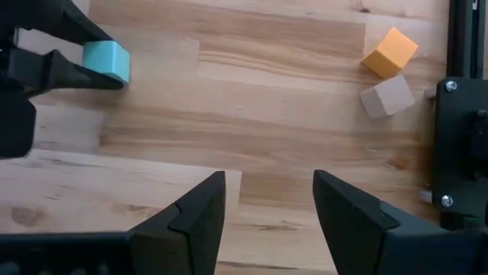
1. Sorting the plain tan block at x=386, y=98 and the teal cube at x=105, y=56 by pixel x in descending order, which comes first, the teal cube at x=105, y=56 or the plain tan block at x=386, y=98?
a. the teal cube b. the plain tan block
b
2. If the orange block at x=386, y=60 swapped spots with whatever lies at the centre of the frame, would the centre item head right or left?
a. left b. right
b
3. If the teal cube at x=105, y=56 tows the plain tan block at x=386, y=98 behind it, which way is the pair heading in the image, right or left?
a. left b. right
a
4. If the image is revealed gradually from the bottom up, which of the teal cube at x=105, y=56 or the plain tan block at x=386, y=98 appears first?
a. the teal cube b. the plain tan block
b
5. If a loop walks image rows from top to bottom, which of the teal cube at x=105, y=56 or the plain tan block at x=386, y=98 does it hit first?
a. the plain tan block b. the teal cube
b
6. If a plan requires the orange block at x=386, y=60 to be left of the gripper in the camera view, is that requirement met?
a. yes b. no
b
